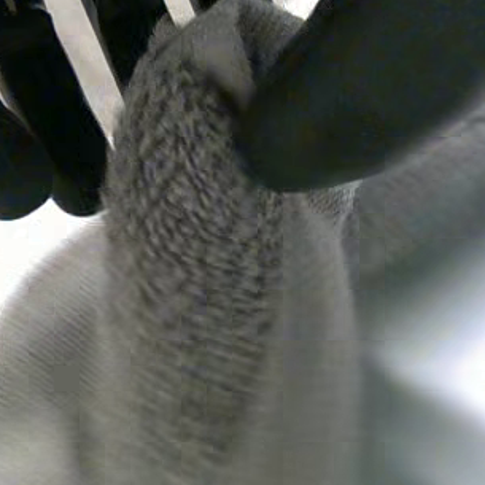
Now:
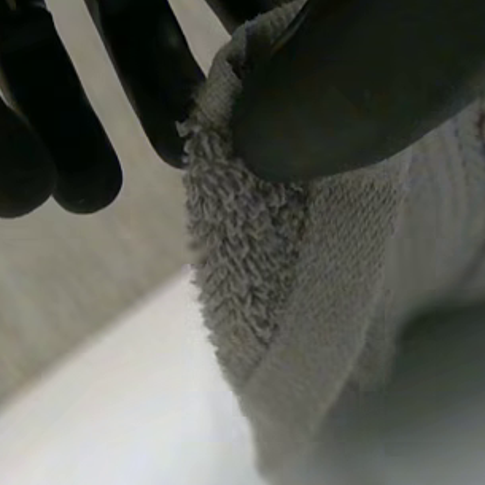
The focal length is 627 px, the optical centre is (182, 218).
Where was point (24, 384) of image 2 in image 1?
out of view
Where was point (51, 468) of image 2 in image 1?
out of view
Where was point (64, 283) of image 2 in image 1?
out of view
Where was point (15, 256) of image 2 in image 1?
out of view
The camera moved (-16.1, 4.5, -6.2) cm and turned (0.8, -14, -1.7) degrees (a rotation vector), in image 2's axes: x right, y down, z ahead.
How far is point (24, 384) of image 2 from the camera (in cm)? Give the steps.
In image 1: out of view, so can't triangulate
Depth by eye ≈ 66.0 cm
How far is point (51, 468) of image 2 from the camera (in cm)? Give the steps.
In image 1: out of view, so can't triangulate
Depth by eye ≈ 47.3 cm
